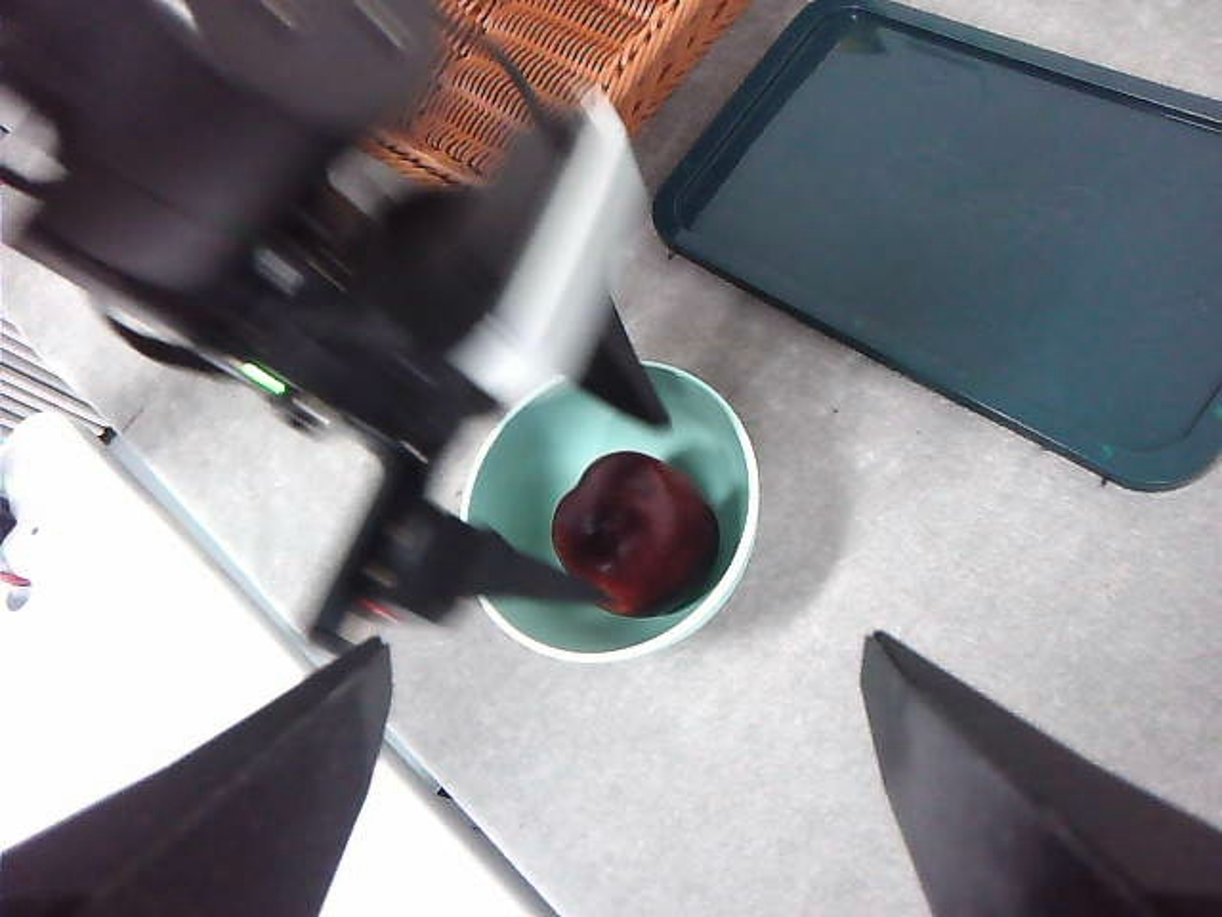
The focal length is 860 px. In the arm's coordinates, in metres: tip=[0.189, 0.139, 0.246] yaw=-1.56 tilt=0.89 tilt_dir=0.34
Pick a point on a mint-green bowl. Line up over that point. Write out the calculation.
Mint-green bowl: at (531, 459)
Where the gripper would land: (846, 797)
Gap right in the image ≈ -0.114 m
Gap up in the image ≈ 0.133 m
Image right, in the arm's axes = (cos(yaw), sin(yaw)) = (cos(-1.56), sin(-1.56)) = (0.011, -1.000)
Image up, in the arm's axes = (-sin(yaw), cos(yaw)) = (1.000, 0.011)
Move = gap right × image right + gap up × image up = -0.114 × (0.011, -1.000) + 0.133 × (1.000, 0.011) = (0.132, 0.115) m
Target = tip + move = (0.189, 0.139) + (0.132, 0.115) = (0.321, 0.254) m
Distance to move = √(0.132² + 0.115²) = 0.175 m
Lined up to begin with (within 0.02 m)? 0.175 ≥ 0.02, so no
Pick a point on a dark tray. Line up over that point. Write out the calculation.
Dark tray: at (986, 209)
Where the gripper would land: (846, 797)
Gap right in the image ≈ 0.085 m
Gap up in the image ≈ 0.236 m
Image right, in the arm's axes = (cos(yaw), sin(yaw)) = (cos(-1.56), sin(-1.56)) = (0.011, -1.000)
Image up, in the arm's axes = (-sin(yaw), cos(yaw)) = (1.000, 0.011)
Move = gap right × image right + gap up × image up = 0.085 × (0.011, -1.000) + 0.236 × (1.000, 0.011) = (0.237, -0.082) m
Target = tip + move = (0.189, 0.139) + (0.237, -0.082) = (0.426, 0.057) m
Distance to move = √(0.237² + (-0.082)²) = 0.251 m
Lined up to begin with (within 0.02 m)? 0.251 ≥ 0.02, so no
